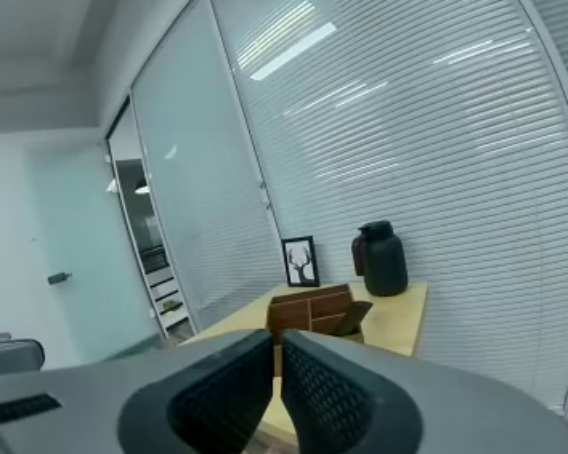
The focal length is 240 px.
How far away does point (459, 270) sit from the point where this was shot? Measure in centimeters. 64.8
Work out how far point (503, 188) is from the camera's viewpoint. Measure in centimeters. 52.8
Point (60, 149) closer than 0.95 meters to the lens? No
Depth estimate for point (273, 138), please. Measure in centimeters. 93.9
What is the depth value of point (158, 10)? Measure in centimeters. 115.9
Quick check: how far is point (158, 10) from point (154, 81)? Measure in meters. 0.502
